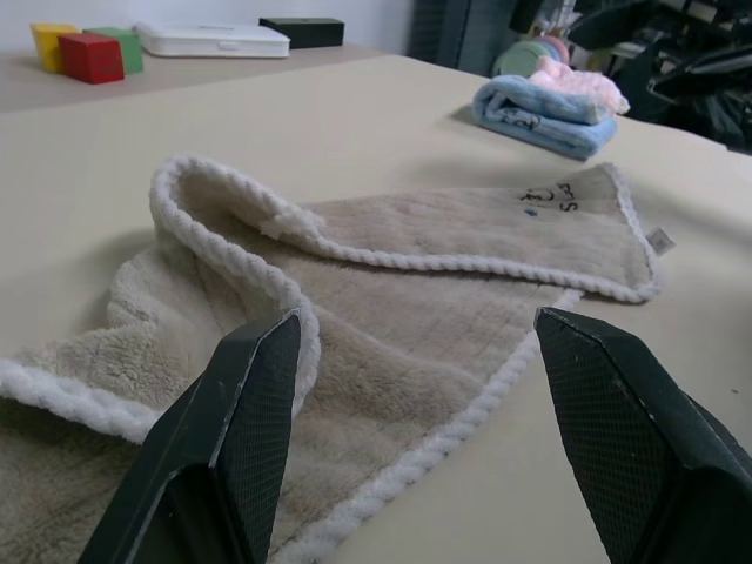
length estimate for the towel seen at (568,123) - 16.1 cm
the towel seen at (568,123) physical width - 5.8 cm
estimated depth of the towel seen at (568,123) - 49.4 cm
